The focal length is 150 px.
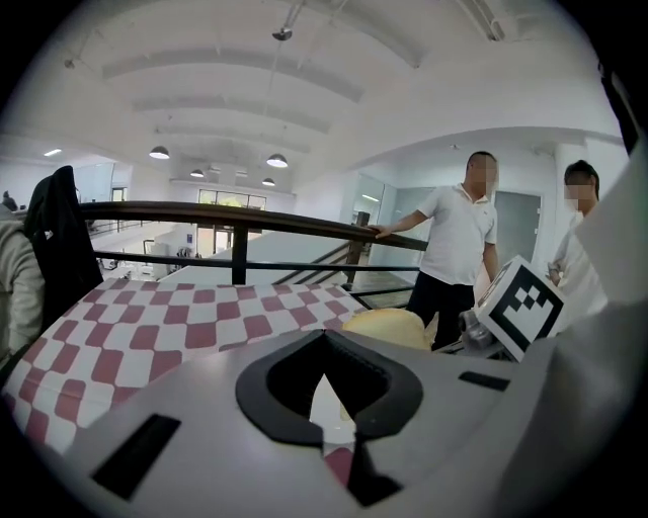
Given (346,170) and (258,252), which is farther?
(346,170)

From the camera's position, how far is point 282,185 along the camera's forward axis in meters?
5.630

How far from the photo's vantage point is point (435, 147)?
4.289 ft

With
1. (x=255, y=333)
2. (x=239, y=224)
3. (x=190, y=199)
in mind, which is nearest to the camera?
(x=255, y=333)

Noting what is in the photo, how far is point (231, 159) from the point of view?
4.444 metres

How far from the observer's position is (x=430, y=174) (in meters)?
2.710

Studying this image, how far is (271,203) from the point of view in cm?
580.5

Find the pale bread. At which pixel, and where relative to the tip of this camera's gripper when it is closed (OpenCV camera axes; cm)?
(386, 326), offset (5.7, 1.9, 3.5)

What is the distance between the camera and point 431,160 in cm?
241.8

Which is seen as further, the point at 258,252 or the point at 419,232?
the point at 419,232

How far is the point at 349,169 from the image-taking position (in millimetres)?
2807

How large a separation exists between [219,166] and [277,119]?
3092mm

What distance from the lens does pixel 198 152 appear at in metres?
3.843

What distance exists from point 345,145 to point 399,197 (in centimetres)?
197.0

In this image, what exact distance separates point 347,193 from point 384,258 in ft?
6.626

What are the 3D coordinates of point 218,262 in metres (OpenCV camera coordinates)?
(-0.437, 0.021, 0.557)

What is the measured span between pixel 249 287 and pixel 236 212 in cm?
28.2

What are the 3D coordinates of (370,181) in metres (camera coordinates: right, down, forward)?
(1.132, -1.875, 3.454)
